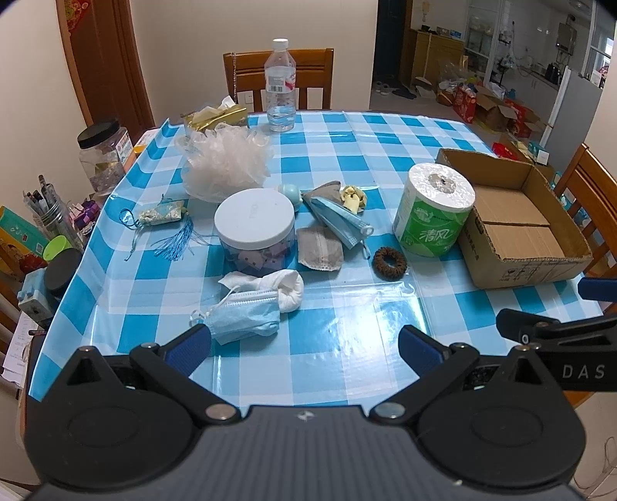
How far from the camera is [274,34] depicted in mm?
1569

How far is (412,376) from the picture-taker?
28.8 centimetres

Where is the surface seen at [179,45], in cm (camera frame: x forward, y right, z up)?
(151.0, -91.2, 156.1)

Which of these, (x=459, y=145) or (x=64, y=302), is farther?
(x=459, y=145)

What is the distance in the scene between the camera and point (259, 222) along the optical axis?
33.7 centimetres

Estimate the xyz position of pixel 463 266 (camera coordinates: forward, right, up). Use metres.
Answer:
(0.385, 0.237, -0.009)

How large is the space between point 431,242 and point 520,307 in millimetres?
177

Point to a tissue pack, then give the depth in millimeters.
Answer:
[215,115], 586 millimeters

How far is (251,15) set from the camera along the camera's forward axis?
4.676 ft

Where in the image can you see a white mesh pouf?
(227, 165)

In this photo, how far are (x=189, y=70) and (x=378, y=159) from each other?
1.949 m

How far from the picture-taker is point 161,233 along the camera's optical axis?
1.397 feet

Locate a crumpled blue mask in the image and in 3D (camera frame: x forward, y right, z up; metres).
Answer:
(242, 318), at (0.287, -0.064, -0.060)

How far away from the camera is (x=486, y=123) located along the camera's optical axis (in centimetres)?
249.8

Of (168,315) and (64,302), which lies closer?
(64,302)

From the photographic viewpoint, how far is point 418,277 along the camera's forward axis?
372mm

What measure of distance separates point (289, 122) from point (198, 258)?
41.0 centimetres

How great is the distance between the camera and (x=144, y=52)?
1.481 m

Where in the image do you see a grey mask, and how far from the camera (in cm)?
[320,248], 37.2 cm

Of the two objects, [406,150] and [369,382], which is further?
[406,150]

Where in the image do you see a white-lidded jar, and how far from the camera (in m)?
(255, 227), 0.333 m

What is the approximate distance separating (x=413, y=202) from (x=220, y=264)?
27.1 cm

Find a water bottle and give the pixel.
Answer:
(280, 84)
